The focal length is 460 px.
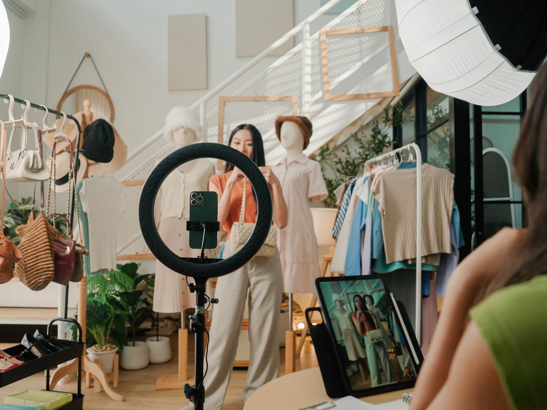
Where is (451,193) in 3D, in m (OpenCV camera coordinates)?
(1.05, -0.07, 2.67)

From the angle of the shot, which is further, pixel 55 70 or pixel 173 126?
pixel 55 70

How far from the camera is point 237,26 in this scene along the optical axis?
19.2 feet

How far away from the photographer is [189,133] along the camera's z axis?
325 cm

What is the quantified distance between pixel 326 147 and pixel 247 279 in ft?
7.28

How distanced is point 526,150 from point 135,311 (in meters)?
3.67

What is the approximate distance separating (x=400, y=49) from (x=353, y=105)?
0.87 metres

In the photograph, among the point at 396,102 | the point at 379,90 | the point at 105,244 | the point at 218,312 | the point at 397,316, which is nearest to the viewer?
the point at 397,316

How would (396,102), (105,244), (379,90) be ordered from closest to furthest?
(105,244) → (379,90) → (396,102)

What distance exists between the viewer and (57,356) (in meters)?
2.14

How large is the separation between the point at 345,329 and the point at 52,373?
294 centimetres

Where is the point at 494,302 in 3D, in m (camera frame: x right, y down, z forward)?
(0.16, 0.07, 0.32)

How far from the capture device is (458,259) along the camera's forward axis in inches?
106

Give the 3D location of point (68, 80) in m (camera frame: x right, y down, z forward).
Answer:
(-2.60, -1.59, 5.97)

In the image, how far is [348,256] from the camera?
271 centimetres

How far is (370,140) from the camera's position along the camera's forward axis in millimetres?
5473

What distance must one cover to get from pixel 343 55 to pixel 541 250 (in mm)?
4149

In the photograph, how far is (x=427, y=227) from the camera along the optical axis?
264 cm

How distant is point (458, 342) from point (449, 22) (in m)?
0.83

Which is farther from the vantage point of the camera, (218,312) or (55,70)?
(55,70)

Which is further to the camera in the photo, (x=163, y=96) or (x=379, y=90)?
(x=163, y=96)

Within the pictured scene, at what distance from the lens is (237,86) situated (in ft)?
19.1

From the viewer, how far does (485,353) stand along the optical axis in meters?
0.31
